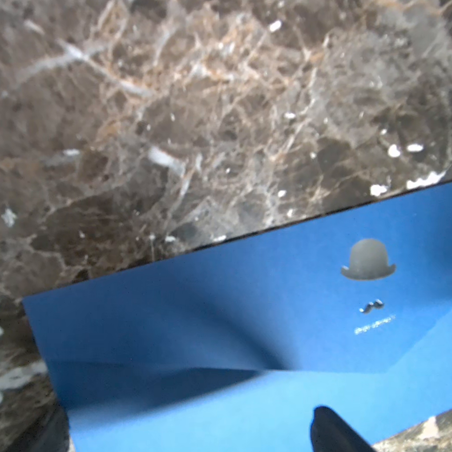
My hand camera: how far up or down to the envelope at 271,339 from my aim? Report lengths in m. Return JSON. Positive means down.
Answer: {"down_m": -0.013}
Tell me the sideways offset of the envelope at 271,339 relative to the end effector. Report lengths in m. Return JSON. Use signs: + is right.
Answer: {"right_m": 0.032}
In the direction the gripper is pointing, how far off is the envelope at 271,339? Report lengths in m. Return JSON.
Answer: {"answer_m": 0.021}
